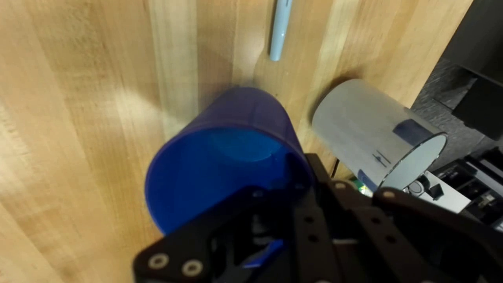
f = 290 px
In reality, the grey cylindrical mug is 0.07 meters wide.
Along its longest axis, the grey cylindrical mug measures 0.11 meters.
